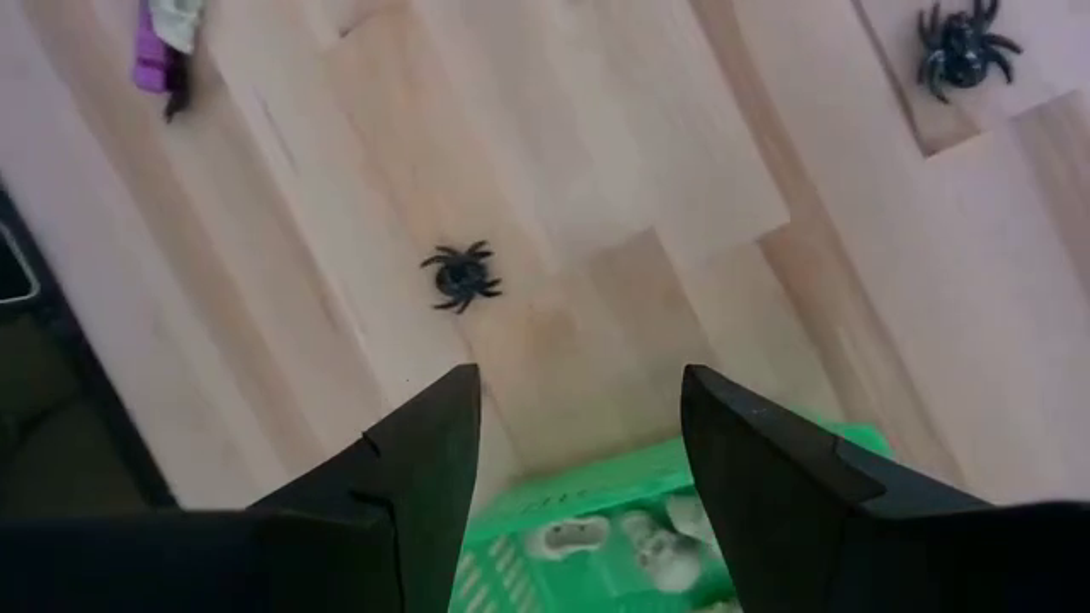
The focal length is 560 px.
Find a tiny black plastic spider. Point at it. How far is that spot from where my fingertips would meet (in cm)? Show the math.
Where the fingertips would meet: pixel (592, 397), depth ≈ 10.9 cm
Tiny black plastic spider: pixel (464, 281), depth ≈ 22.2 cm
Ahead = object depth − fingertip depth = 22.2 − 10.9 = 11.3 cm
Right of the fingertips ≈ -4.0 cm
Down from the fingertips ≈ -2.7 cm
Total distance = √(ahead² + right² + down²) = √(11.3² + (-4.0)² + (-2.7)²) = 12.3 cm
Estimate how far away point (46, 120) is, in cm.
26.2
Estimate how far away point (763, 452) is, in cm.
7.7
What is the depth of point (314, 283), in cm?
24.2
